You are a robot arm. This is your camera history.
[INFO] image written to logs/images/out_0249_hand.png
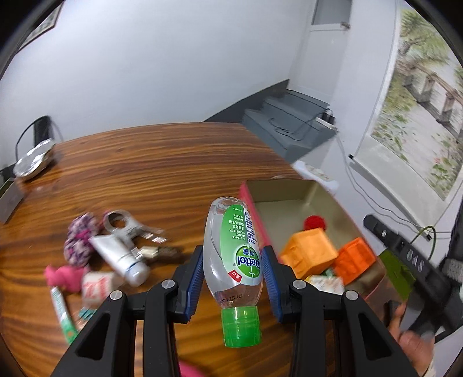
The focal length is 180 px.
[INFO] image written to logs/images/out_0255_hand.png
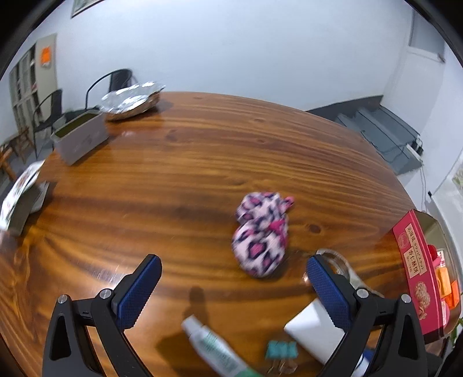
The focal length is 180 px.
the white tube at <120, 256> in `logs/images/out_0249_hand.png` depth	18.1 centimeters.
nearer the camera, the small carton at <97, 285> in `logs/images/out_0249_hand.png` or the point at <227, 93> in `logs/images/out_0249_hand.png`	The small carton at <97, 285> in `logs/images/out_0249_hand.png`.
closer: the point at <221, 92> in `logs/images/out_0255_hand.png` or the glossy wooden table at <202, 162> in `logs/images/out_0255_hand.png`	The glossy wooden table at <202, 162> in `logs/images/out_0255_hand.png`.
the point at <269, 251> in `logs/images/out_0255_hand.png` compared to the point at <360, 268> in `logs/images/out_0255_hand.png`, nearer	The point at <269, 251> in `logs/images/out_0255_hand.png`.
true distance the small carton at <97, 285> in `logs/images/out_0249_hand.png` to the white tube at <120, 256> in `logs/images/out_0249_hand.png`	5.1 centimeters.
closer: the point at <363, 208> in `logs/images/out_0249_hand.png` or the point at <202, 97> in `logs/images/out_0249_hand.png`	The point at <363, 208> in `logs/images/out_0249_hand.png`.
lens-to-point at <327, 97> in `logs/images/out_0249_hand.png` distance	120.8 centimeters.
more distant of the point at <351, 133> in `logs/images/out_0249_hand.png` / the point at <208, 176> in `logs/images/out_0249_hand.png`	The point at <351, 133> in `logs/images/out_0249_hand.png`.
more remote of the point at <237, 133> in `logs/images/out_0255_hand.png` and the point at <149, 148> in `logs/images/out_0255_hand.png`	The point at <237, 133> in `logs/images/out_0255_hand.png`.
